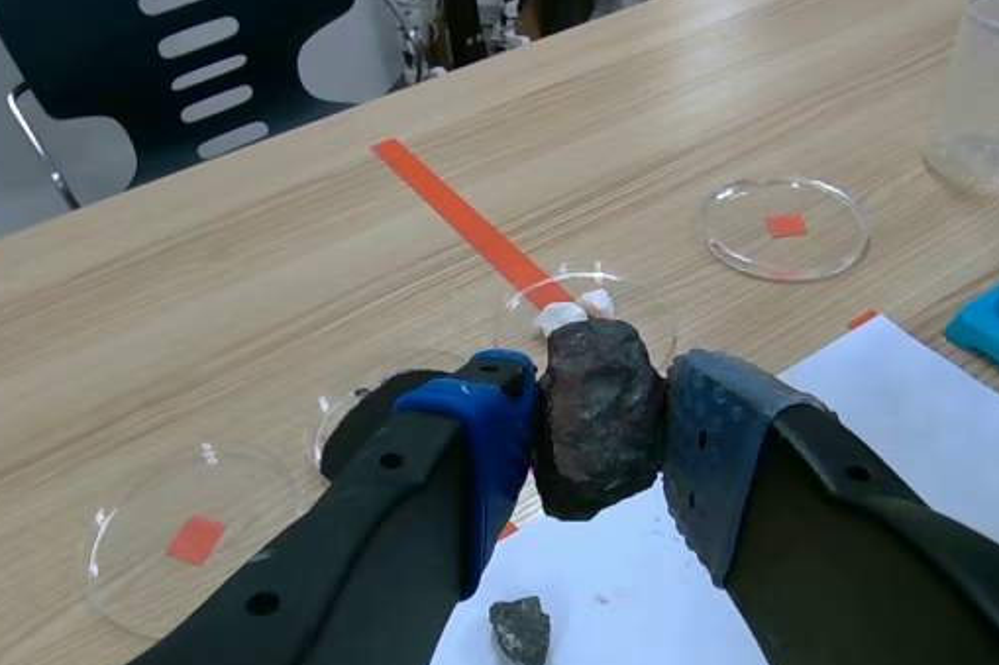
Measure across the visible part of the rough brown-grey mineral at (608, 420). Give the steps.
True size ≈ 2.1 cm
Edges: (542, 416), (661, 424)
Size in pixels = sqrt((661 - 542)^2 + (424 - 416)^2) = 119 px
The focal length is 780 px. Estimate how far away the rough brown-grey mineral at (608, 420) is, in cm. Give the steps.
Depth = focal length * true size / size in pixels = 780 * 2.1 / 119 = 13.8 cm
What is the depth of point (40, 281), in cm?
45.3
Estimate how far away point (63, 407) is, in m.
0.380
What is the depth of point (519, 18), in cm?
200.5
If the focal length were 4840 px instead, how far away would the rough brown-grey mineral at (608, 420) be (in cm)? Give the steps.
Depth = focal length * true size / size in pixels = 4840 * 2.1 / 119 = 85.4 cm
